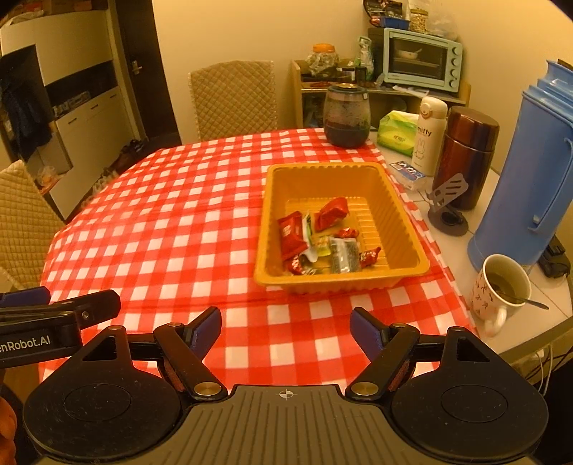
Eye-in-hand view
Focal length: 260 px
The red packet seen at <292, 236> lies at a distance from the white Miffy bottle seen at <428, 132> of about 16 in.
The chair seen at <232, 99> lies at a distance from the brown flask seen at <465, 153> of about 45 in.
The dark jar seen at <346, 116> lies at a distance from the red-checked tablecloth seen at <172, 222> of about 19 in.
